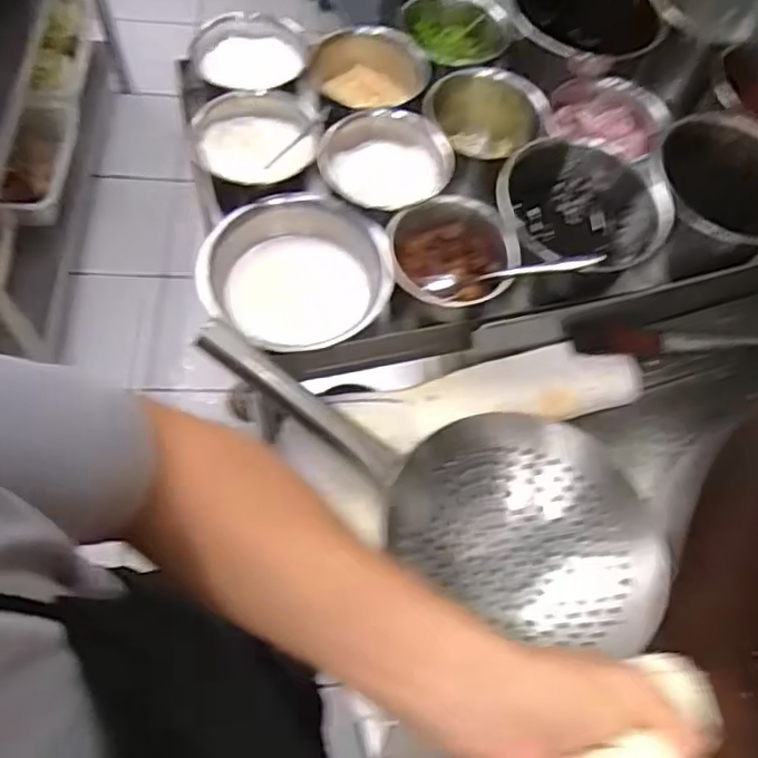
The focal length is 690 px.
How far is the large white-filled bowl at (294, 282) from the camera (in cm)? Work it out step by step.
Opposite edges: (194, 273), (393, 273)
Actual size ~ 19.3 cm
Size in pixels = 393 - 194 = 199 px
Distance = focal length * actual size / size in pixels = 690 * 19.3 / 199 = 66.9 cm
